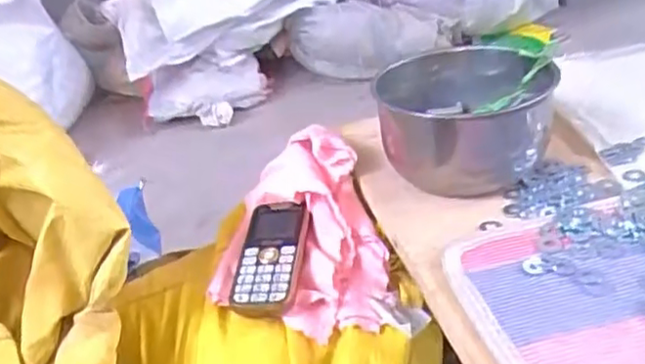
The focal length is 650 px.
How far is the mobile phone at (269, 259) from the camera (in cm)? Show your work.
Edge pixels: (286, 201), (257, 316)
Real span across the view ~ 11.1 cm
Span in the image = sqrt((286 - 257)**2 + (316 - 201)**2) = 119 px
Distance = focal length * real span / span in the image = 650 * 11.1 / 119 = 60.6 cm
